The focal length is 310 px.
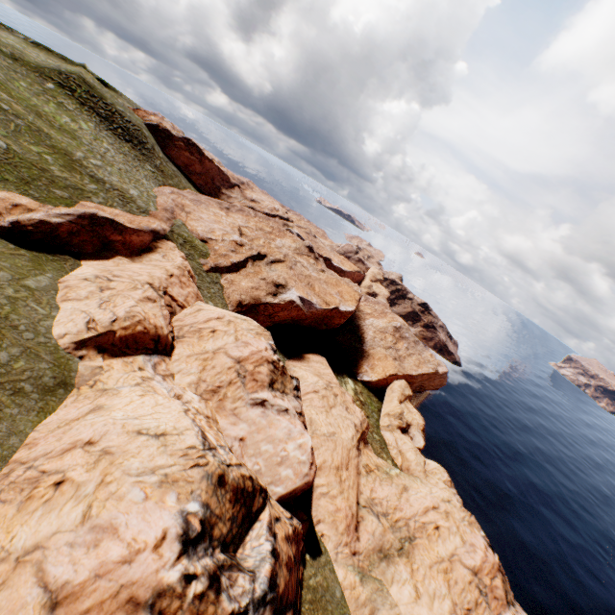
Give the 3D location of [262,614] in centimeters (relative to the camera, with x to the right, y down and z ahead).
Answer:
(-154, 1058, 1060)

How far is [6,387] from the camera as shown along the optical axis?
14422 mm

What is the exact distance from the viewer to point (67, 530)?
10047mm

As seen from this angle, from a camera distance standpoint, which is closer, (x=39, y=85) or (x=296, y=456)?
(x=296, y=456)

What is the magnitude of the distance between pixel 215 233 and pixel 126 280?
25698mm

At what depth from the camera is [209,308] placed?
96.4ft

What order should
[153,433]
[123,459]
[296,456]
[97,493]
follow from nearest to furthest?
[97,493], [123,459], [153,433], [296,456]

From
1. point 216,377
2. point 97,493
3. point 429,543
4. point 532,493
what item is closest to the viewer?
point 97,493

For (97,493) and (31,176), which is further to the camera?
(31,176)

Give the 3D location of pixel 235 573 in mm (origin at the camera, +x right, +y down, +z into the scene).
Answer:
(-2601, 9653, 11172)

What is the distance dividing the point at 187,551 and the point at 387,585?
2011 cm

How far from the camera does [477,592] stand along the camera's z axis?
78.8 ft

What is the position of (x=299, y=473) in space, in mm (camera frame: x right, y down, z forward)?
(-556, 11287, 20938)

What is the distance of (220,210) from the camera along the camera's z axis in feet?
191

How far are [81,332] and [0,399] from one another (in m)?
5.62

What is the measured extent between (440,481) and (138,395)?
135ft

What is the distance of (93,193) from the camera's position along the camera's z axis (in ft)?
108

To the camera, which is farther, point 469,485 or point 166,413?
point 469,485

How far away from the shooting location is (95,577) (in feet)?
30.0

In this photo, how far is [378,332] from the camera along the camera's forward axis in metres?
67.8

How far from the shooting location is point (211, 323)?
26641 millimetres

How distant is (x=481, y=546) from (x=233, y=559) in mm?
25656

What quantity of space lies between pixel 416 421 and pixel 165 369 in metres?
40.9
